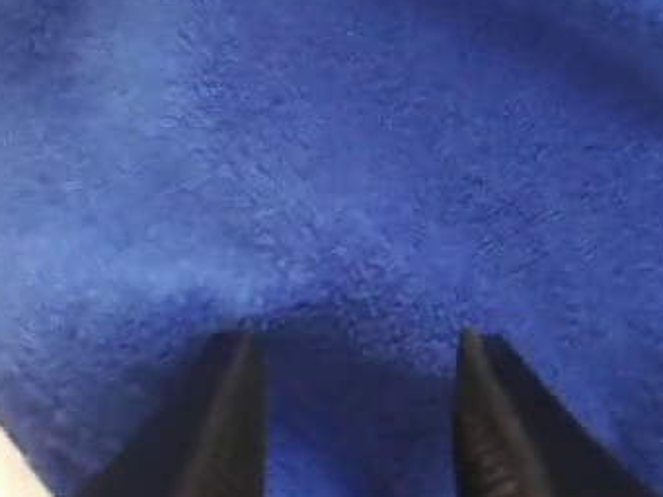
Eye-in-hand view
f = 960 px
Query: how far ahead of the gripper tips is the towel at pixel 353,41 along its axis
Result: 2.8 cm
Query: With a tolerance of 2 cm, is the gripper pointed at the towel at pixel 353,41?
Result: no
